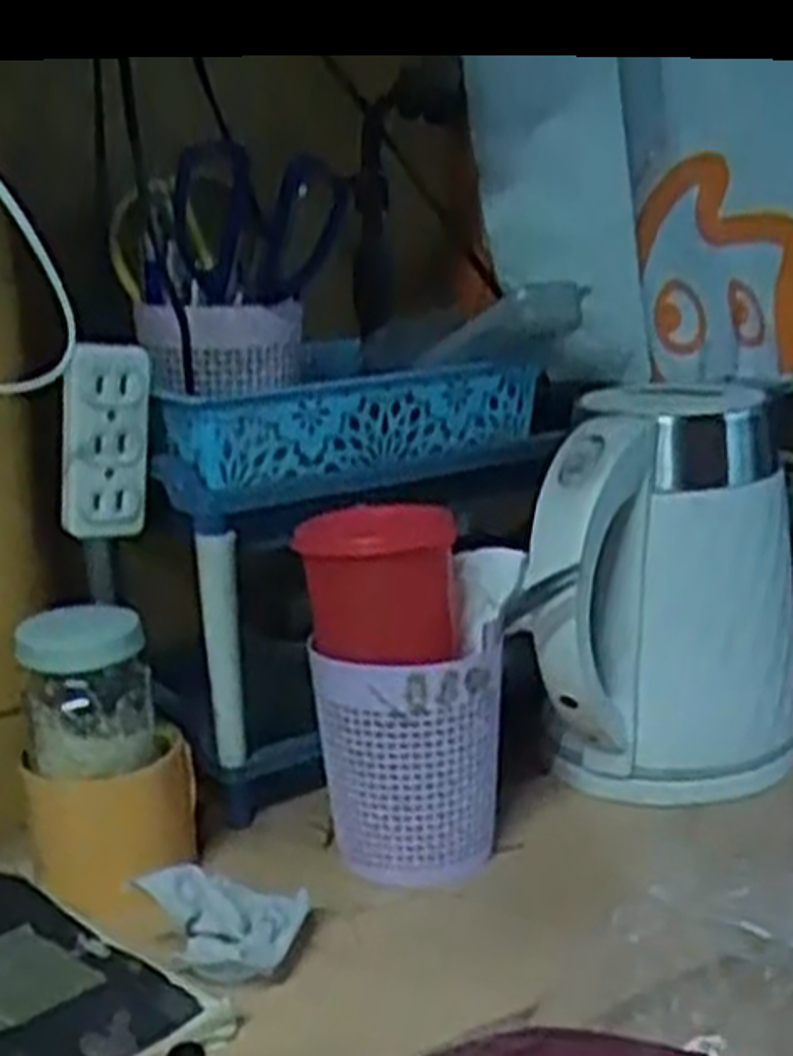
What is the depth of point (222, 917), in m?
0.58
